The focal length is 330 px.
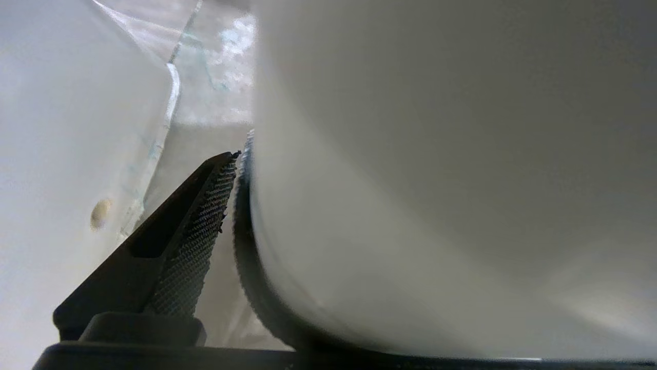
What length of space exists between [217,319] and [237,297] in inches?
0.79

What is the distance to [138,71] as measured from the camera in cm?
23.4

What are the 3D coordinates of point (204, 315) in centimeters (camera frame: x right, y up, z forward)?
(-9.1, -9.5, 23.9)

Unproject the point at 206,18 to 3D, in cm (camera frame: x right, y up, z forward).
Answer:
(-11.6, 15.7, 31.1)

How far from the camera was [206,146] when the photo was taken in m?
0.276

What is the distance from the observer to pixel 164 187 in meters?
0.259

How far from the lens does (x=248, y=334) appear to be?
9.44 inches

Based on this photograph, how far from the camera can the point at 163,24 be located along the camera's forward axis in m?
0.300

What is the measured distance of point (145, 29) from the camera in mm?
294

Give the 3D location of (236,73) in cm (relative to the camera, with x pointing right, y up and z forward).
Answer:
(-8.4, 10.2, 30.0)

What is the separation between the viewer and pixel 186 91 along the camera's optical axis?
28.6 cm

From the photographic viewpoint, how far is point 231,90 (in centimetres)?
29.4

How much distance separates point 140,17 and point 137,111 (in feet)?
0.381

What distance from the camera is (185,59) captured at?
0.965 feet
